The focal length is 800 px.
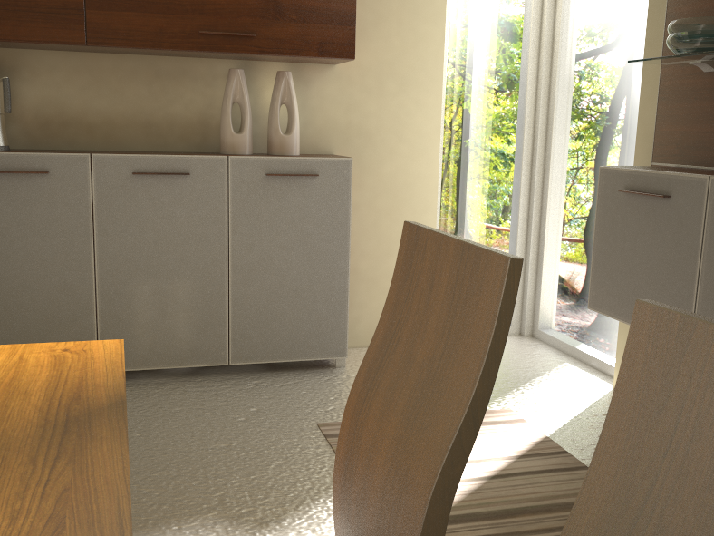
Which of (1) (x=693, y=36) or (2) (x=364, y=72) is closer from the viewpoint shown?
(1) (x=693, y=36)

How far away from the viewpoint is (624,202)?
2.97m

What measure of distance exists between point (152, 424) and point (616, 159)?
244 centimetres

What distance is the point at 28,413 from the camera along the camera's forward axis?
40.0 inches

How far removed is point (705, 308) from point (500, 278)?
6.25 feet

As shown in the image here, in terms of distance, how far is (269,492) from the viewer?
2.57 meters

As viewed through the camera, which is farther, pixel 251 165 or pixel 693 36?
pixel 251 165

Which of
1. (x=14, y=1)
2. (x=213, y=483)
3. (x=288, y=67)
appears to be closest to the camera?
(x=213, y=483)

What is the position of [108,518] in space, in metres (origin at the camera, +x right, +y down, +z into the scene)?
(-0.23, 0.23, 0.75)

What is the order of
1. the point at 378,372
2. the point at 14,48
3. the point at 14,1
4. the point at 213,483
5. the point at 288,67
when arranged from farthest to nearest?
the point at 288,67 > the point at 14,48 > the point at 14,1 > the point at 213,483 > the point at 378,372

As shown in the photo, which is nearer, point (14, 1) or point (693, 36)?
point (693, 36)

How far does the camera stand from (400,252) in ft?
4.06

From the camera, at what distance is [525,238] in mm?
4570

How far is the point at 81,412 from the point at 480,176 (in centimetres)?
364

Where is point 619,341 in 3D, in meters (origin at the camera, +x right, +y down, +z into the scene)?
(1.20, 0.34, 3.66)

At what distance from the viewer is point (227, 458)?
111 inches

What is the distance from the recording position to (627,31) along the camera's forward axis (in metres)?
3.76

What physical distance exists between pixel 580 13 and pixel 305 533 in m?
3.04

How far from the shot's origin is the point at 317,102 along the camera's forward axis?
400cm

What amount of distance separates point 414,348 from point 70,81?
3.06 meters

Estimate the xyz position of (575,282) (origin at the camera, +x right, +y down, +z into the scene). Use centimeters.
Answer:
(115, 8, 422)

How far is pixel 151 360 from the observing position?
11.9 feet

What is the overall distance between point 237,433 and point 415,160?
5.96 feet
